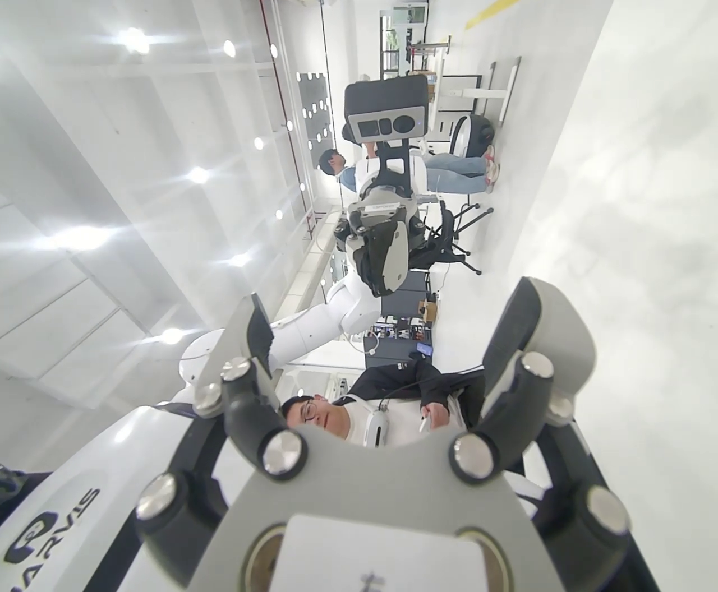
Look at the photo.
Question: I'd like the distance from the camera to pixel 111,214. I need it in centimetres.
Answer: 251.0 centimetres.

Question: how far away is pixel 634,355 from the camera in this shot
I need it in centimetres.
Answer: 23.2 centimetres.

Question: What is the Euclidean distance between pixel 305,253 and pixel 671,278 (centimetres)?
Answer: 608.8 centimetres.

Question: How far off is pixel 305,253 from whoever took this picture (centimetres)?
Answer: 592.7 centimetres.

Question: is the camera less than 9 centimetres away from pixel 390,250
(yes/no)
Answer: No.

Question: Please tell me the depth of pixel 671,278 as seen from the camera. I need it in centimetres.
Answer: 20.4 centimetres.

